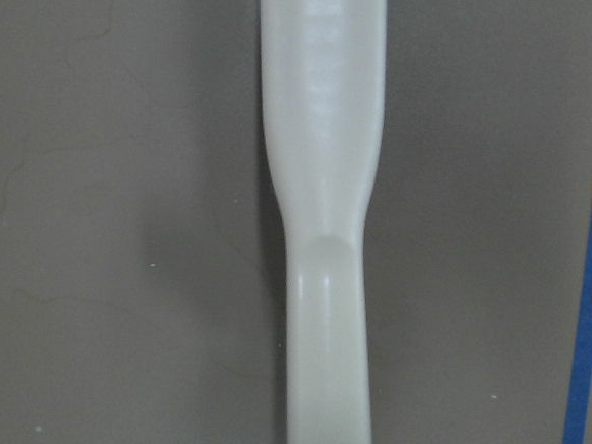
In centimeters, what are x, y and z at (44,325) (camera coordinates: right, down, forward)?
(-11.9, 4.9, 22.1)

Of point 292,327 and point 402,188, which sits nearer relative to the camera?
point 292,327

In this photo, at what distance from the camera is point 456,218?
8.66 inches

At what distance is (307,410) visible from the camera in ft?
0.447

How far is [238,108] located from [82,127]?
71 mm

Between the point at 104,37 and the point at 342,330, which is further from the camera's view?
the point at 104,37

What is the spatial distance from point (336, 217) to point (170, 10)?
131 millimetres

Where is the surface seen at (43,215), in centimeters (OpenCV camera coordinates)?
(-11.7, -0.3, 21.7)

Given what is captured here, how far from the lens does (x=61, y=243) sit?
0.218 metres

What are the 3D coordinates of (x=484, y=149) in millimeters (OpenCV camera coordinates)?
(86, -33, 218)

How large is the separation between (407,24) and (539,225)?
0.109 meters

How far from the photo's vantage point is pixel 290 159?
0.151m

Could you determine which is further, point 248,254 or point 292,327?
point 248,254

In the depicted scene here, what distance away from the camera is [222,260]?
0.220m

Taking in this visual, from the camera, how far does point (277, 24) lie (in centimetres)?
15.7

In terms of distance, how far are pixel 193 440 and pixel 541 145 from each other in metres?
0.214

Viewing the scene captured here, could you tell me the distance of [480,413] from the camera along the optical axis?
227 mm

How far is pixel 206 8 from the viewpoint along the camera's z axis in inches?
8.30

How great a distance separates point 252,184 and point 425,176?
0.258 ft

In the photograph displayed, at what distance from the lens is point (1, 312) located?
22.0cm

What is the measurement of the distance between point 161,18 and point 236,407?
0.183m
